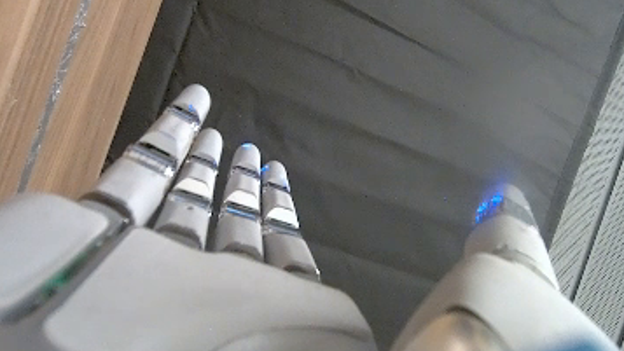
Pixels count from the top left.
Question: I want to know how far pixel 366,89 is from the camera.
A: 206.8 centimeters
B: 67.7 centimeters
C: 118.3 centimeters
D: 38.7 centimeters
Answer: B: 67.7 centimeters

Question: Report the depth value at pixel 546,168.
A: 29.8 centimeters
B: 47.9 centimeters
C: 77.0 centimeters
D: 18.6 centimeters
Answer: C: 77.0 centimeters

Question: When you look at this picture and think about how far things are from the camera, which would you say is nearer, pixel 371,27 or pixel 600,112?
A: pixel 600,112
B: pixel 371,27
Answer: B: pixel 371,27

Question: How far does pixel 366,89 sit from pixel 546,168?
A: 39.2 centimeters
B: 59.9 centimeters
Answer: A: 39.2 centimeters

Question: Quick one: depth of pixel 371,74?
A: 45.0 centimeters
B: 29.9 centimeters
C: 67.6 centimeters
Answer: C: 67.6 centimeters

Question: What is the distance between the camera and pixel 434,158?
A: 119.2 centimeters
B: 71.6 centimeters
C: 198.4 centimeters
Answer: B: 71.6 centimeters

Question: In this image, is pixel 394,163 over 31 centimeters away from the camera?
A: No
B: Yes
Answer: B: Yes

